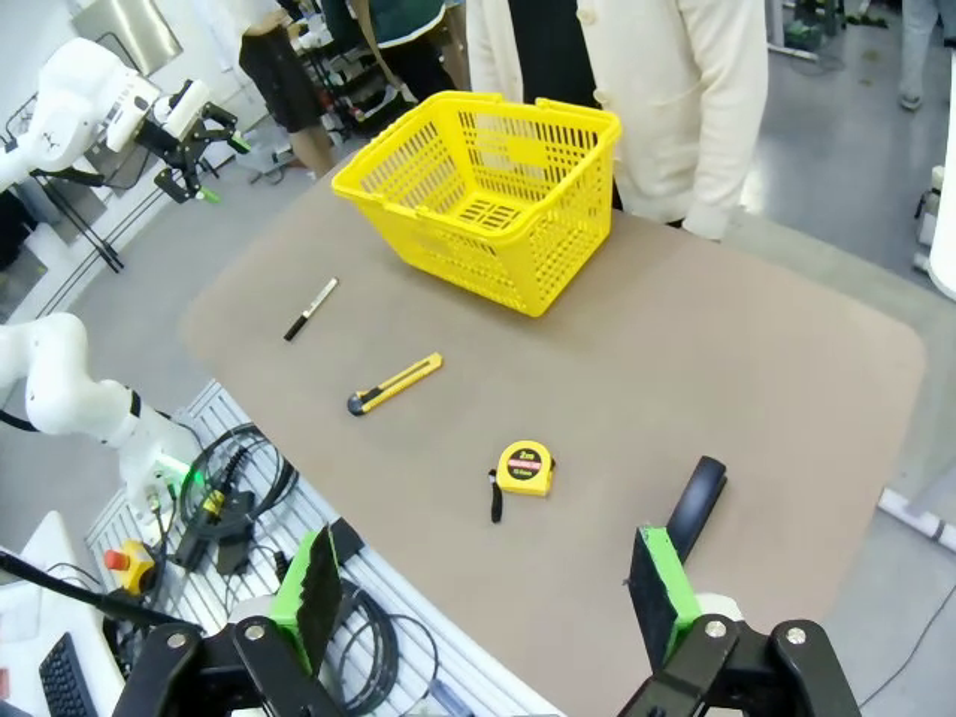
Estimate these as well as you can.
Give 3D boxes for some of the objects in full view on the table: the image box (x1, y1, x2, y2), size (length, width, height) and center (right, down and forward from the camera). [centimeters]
- black handheld object: [666, 456, 727, 563]; [9.5, 3.2, 5.6]; [21.2, 14.9, 48.6] cm
- yellow tape measure: [488, 441, 556, 523]; [8.4, 6.6, 2.4]; [4.5, 13.0, 58.7] cm

